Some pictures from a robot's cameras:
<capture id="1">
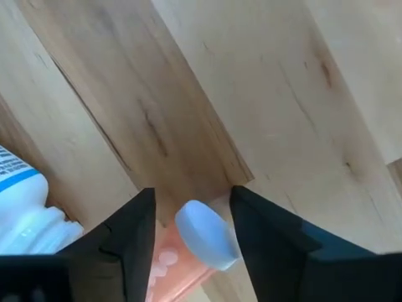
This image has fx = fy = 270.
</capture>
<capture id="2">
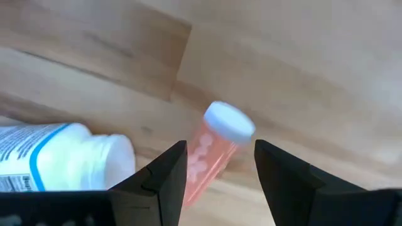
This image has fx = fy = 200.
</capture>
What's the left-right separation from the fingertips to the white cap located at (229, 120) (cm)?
Right: 0.4 centimeters.
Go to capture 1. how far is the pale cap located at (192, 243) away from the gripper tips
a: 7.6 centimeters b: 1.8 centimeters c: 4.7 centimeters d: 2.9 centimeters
b
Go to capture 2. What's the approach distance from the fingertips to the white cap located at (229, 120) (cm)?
1.6 centimeters.
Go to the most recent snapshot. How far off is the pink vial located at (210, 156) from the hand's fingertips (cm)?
2.4 centimeters.
